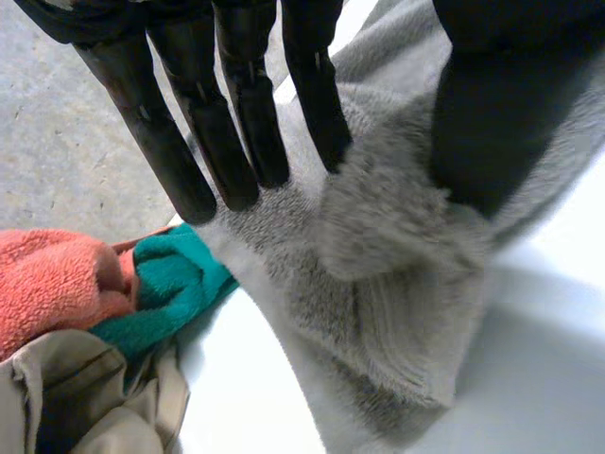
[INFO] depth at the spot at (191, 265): 27.8 cm
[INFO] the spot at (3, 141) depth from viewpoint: 52.0 cm
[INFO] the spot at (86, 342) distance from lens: 21.5 cm
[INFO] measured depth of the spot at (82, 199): 57.6 cm
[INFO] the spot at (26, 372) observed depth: 13.7 cm
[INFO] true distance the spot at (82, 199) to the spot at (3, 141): 12.4 cm
